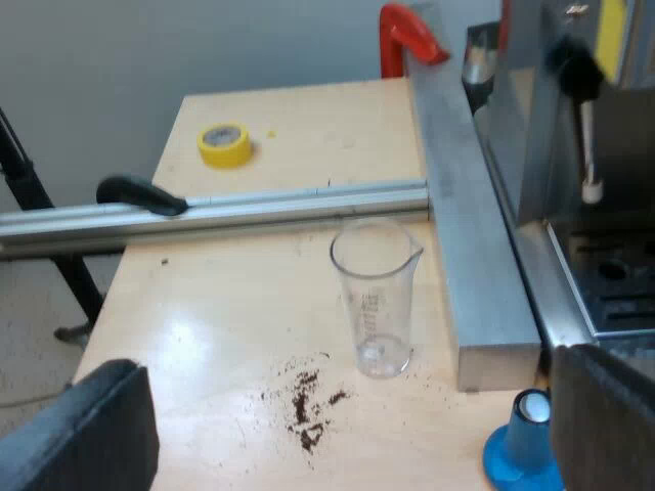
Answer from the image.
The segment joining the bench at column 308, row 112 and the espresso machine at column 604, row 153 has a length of 380 millimeters.
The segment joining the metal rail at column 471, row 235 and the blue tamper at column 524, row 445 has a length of 168 millimeters.
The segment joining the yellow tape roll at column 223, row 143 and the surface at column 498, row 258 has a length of 334 millimeters.
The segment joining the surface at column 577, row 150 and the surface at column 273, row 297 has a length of 254 millimeters.
